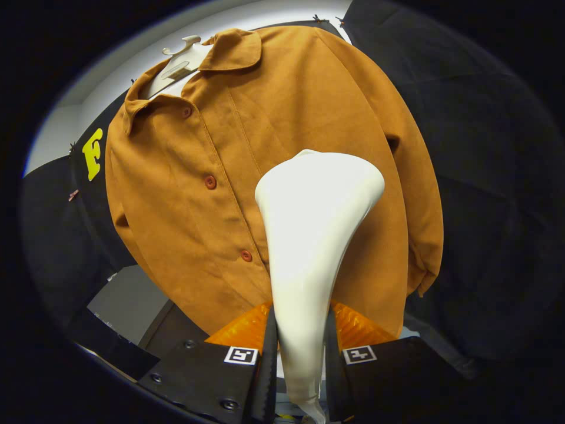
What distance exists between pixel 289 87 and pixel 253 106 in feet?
0.133

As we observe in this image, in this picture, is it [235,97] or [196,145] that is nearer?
[235,97]

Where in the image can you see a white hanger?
(180,59)

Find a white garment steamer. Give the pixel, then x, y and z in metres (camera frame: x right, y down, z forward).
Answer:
(313,235), at (0.019, 0.017, 0.116)

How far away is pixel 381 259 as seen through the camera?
0.612ft

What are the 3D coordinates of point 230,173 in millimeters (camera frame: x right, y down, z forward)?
(-53, -44, 186)

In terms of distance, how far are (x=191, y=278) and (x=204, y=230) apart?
0.096 m

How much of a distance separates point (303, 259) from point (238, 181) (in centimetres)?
11.5

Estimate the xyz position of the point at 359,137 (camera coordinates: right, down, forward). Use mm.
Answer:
(69, -80, 156)

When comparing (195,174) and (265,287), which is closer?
(195,174)

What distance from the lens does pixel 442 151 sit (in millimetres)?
430

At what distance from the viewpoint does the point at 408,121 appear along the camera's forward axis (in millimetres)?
147

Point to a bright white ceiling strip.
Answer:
(144, 58)

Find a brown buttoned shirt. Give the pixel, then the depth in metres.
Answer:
[198,194], 0.200 metres

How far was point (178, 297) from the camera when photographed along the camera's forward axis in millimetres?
247

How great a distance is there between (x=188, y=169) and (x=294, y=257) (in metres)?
0.162

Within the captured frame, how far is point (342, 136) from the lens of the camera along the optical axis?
158 mm

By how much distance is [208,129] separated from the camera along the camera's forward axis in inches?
6.89

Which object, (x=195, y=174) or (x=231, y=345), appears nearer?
(x=231, y=345)

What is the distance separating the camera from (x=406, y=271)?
19.0 centimetres

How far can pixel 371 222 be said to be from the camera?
7.00 inches
